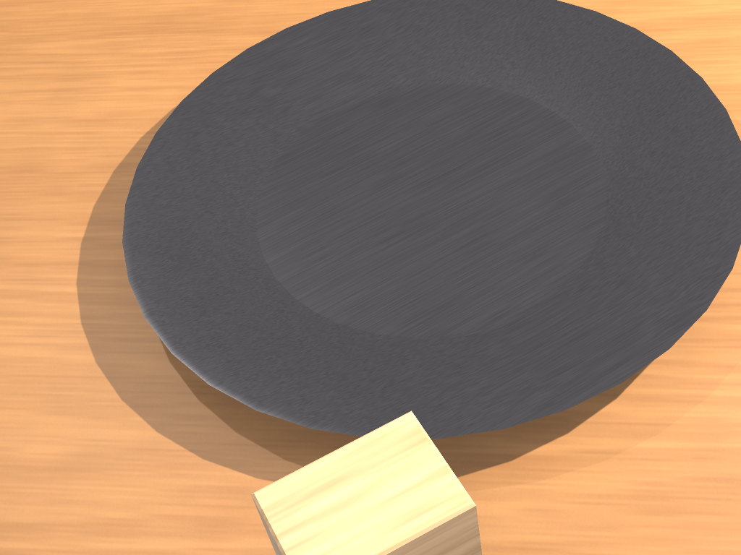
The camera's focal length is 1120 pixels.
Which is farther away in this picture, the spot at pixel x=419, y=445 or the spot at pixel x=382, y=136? The spot at pixel x=382, y=136, by depth.
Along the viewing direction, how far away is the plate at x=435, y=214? It's roughly 48.0cm from the lens.
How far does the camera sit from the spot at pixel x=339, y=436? Maybe 41.8cm.
